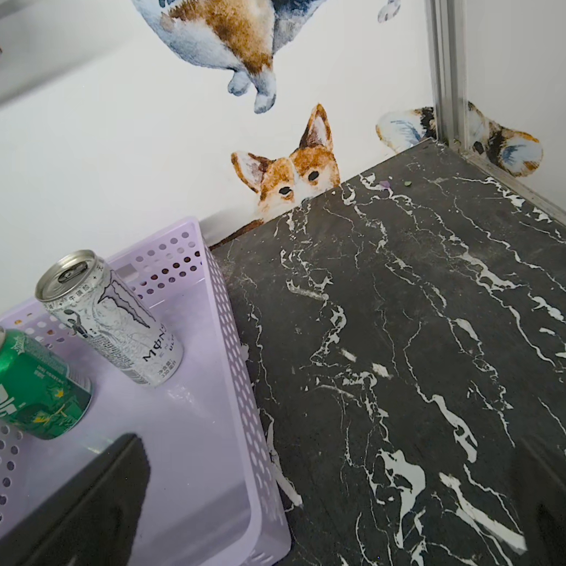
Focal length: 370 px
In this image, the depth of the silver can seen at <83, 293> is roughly 306 mm.
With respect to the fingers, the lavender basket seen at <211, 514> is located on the left.
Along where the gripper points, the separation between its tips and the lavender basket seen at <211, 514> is 109 mm.
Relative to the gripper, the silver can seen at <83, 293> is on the left.
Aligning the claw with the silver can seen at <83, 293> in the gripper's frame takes 206 mm left and 84 mm down.
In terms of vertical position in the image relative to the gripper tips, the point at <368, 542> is further down.
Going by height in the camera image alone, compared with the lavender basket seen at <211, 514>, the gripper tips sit higher.
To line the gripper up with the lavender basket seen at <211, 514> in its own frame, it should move 95 mm left and 226 mm down.
